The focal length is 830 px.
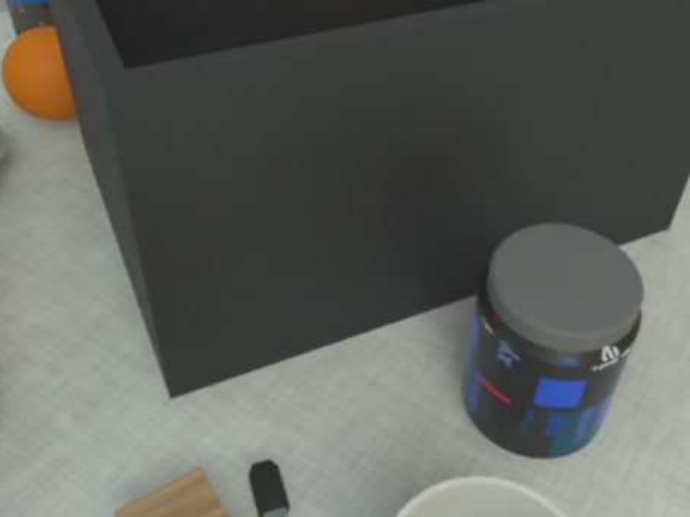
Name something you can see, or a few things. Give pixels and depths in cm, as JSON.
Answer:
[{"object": "plug", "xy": [270, 496], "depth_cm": 45.3}, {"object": "jar", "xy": [550, 339], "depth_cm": 40.6}]

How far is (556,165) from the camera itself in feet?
1.661

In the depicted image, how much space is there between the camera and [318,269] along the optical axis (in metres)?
0.482

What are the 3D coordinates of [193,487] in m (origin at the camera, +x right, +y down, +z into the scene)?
(-0.073, 0.111, 0.420)

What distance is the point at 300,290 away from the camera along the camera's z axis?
488mm

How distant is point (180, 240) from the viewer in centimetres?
42.4

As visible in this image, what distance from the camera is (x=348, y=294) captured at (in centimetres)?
50.9

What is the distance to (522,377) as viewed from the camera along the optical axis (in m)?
0.429

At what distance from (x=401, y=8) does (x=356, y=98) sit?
0.312 m

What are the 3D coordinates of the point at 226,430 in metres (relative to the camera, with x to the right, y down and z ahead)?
(-0.067, 0.098, 0.493)

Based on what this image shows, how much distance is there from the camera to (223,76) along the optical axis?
368 millimetres

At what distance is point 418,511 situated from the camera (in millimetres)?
354
